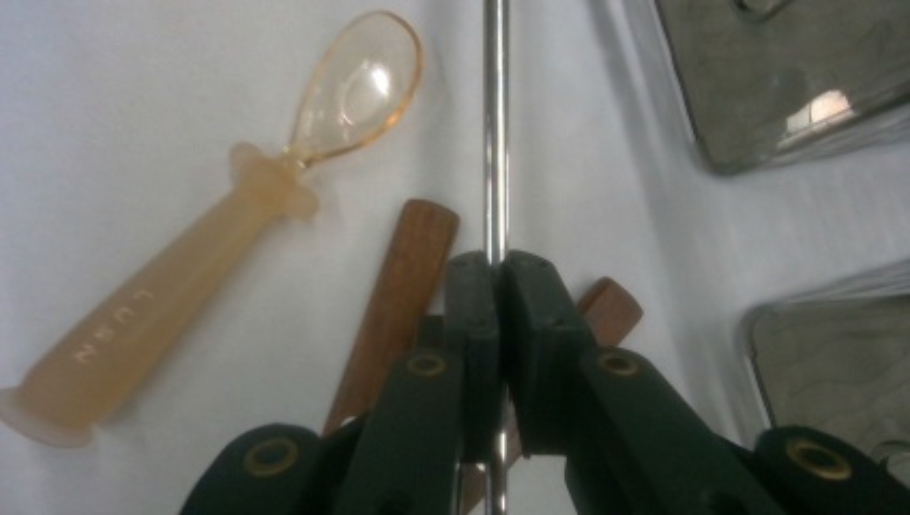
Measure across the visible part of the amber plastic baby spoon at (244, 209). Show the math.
True size ≈ 14.0 cm
Opposite edges: (31, 436), (413, 30)
Size in the image = sqrt((413 - 31)^2 + (436 - 30)^2) = 557 px
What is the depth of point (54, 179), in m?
0.12
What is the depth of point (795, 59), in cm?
11.5
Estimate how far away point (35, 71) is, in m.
0.12
